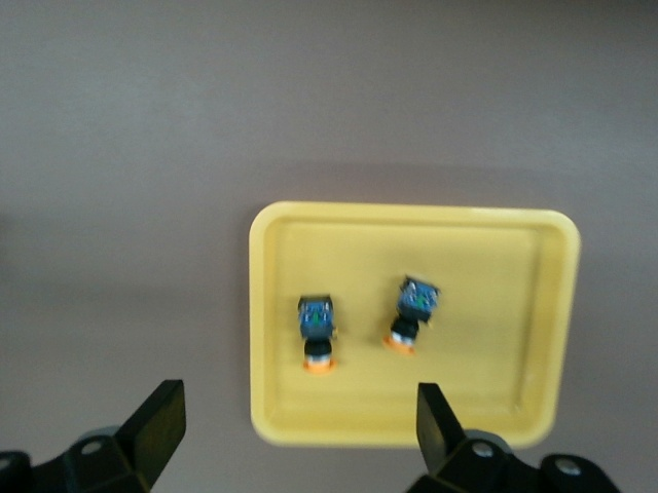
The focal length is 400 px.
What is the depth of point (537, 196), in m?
0.419
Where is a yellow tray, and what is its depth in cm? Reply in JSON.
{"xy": [501, 264], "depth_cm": 43.2}
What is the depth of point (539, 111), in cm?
40.4
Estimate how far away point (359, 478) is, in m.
0.476
